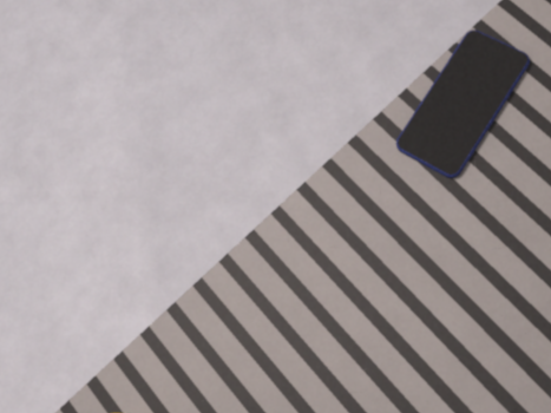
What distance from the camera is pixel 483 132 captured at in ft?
2.398

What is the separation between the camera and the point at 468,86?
2.458 feet

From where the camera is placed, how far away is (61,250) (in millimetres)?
1599

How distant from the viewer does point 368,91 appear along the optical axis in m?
1.510

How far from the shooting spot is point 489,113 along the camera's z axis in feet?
2.410

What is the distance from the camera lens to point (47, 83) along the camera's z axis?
1738 mm

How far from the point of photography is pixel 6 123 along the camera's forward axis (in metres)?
1.736

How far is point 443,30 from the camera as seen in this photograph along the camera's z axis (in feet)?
4.935

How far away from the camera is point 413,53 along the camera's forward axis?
4.945ft
